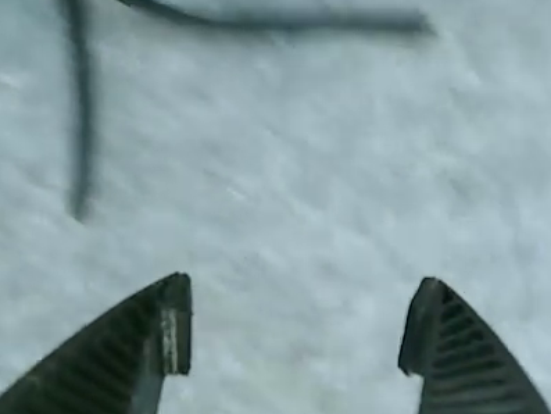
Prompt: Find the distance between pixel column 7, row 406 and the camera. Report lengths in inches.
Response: 3.4 inches

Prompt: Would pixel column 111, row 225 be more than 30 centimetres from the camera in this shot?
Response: No

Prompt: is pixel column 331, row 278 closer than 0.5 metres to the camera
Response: Yes

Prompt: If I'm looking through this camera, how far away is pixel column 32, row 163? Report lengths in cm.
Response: 17.7 centimetres

